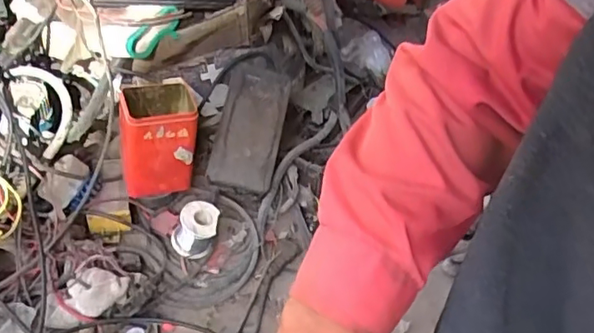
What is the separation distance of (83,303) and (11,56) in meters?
0.338

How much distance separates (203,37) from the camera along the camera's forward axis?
2.568 ft

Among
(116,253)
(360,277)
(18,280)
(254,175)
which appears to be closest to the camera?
(360,277)

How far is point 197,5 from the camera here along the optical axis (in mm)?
792

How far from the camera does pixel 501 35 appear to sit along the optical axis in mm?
356

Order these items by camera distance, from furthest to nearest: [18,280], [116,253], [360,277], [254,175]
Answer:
[254,175], [116,253], [18,280], [360,277]

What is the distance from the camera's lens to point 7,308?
0.624 m

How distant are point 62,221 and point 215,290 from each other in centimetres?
21.2

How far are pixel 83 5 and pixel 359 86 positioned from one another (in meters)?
0.483

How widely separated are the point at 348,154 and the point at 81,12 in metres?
0.474

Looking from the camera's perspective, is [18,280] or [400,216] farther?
[18,280]

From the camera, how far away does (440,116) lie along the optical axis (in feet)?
1.270

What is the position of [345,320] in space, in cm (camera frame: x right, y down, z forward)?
(3.0, 9.3, 34.6)

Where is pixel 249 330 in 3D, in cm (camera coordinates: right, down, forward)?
(-5.6, 19.5, 67.8)

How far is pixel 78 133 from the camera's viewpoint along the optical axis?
761mm

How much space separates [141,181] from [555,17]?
0.574m

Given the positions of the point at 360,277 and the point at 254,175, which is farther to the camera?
the point at 254,175

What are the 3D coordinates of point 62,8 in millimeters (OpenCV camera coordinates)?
(-298, -202, 726)

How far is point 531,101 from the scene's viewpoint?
1.182 feet

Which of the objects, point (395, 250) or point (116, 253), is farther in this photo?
point (116, 253)

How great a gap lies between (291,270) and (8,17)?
50.0cm

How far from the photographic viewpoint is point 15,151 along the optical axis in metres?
0.694

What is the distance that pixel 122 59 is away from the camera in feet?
2.339
